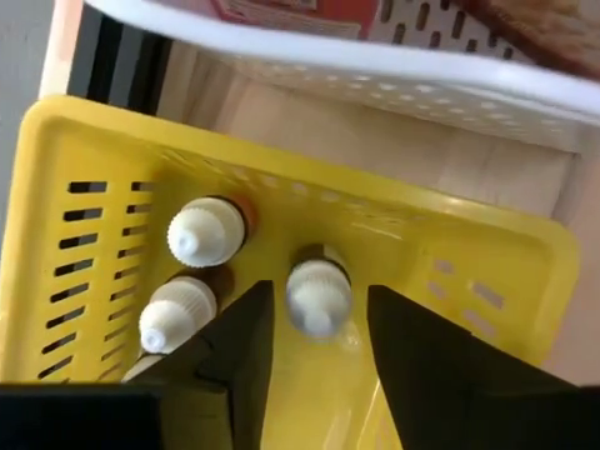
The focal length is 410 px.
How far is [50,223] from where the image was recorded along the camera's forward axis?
0.292 ft

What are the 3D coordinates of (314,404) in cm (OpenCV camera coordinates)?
(0.5, 6.4, 14.3)

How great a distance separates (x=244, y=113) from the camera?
5.16 inches

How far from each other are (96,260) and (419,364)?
0.285 feet

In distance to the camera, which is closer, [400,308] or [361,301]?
[400,308]

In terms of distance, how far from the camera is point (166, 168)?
0.13 meters

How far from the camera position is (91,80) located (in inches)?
4.54

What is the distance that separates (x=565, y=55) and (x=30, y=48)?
3.874 ft

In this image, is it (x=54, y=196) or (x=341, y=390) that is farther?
(x=341, y=390)

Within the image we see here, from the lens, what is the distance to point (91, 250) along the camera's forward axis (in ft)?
0.35

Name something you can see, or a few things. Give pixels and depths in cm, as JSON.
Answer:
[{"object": "yellow bin", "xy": [481, 270], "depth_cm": 10.1}]

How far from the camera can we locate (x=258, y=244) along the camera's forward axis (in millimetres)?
135

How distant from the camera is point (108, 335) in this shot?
0.410ft

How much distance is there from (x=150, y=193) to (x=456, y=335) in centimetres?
9.7

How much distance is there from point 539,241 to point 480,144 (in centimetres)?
5.8

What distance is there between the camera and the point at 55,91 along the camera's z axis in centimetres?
13.5

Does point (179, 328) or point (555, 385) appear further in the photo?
point (179, 328)

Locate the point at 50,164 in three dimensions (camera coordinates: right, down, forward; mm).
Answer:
(-53, -13, 84)
